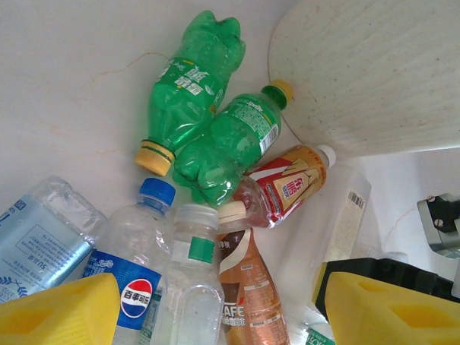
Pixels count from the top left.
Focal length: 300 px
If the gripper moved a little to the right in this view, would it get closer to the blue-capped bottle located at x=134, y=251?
No
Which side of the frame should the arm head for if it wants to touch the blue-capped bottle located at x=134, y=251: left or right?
Left
